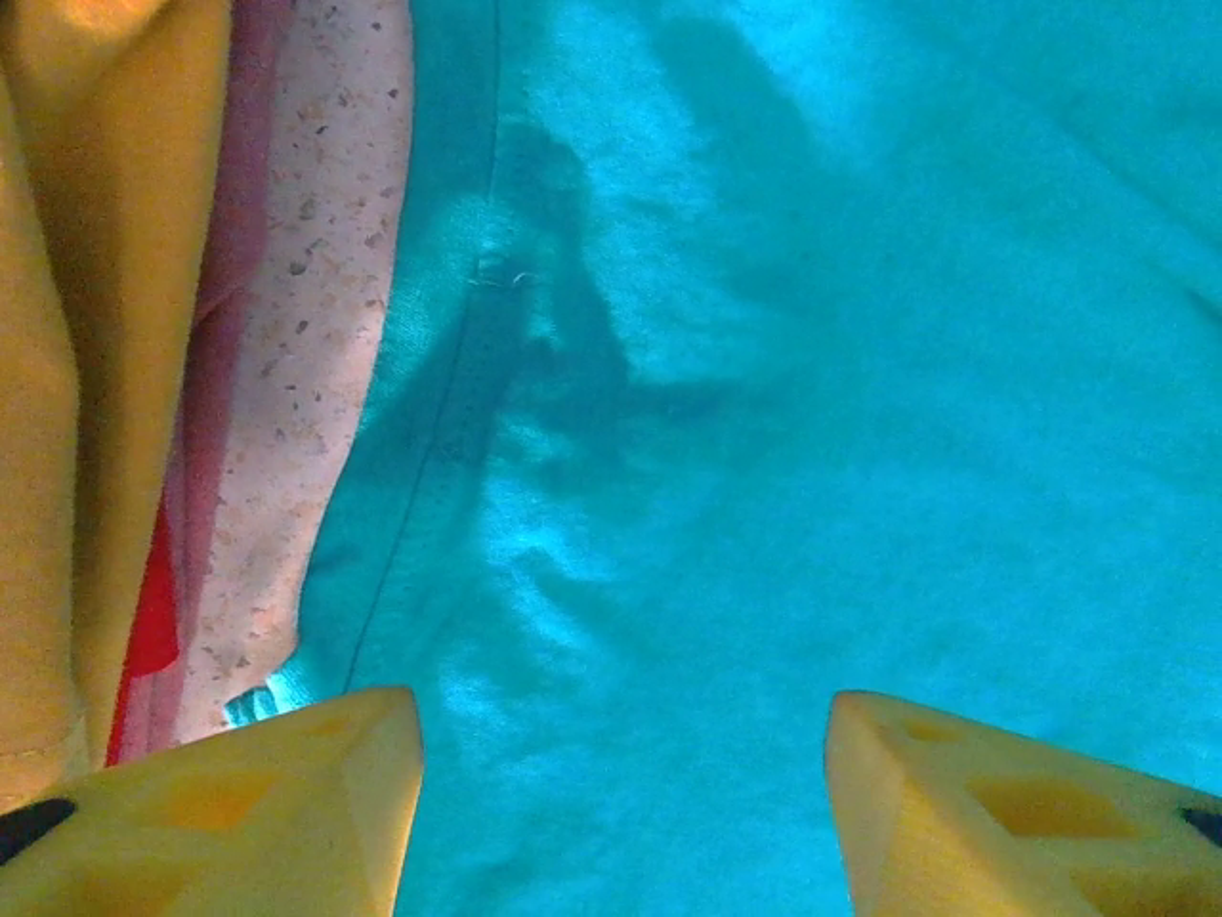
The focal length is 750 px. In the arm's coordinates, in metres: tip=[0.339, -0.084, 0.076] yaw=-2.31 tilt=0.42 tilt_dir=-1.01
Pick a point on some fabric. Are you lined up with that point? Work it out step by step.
Fabric: pixel (111, 104)
Where the gripper would land: (587, 601)
Error right in the image ≈ -0.068 m
Error up in the image ≈ 0.082 m
Image right, in the arm's axes = (cos(yaw), sin(yaw)) = (cos(-2.31), sin(-2.31)) = (-0.674, -0.739)
Image up, in the arm's axes = (-sin(yaw), cos(yaw)) = (0.739, -0.674)
Move = error right · image right + error up · image up = -0.068 · (-0.674, -0.739) + 0.082 · (0.739, -0.674) = (0.106, -0.005) m
Goal = tip + move = (0.339, -0.084) + (0.106, -0.005) = (0.445, -0.089) m
Distance to move = √(0.106² + (-0.005)²) = 0.106 m
Lined up (within 0.02 m)? 0.106 ≥ 0.02, so no
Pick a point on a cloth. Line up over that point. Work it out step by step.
Cloth: pixel (795, 377)
Where the gripper would land: (587, 601)
Error right in the image ≈ 0.044 m
Error up in the image ≈ 0.047 m
Image right, in the arm's axes = (cos(yaw), sin(yaw)) = (cos(-2.31), sin(-2.31)) = (-0.674, -0.739)
Image up, in the arm's axes = (-sin(yaw), cos(yaw)) = (0.739, -0.674)
Move = error right · image right + error up · image up = 0.044 · (-0.674, -0.739) + 0.047 · (0.739, -0.674) = (0.005, -0.064) m
Goal = tip + move = (0.339, -0.084) + (0.005, -0.064) = (0.344, -0.148) m
Distance to move = √(0.005² + (-0.064)²) = 0.064 m
Lined up before moving (within 0.02 m)? 0.064 ≥ 0.02, so no
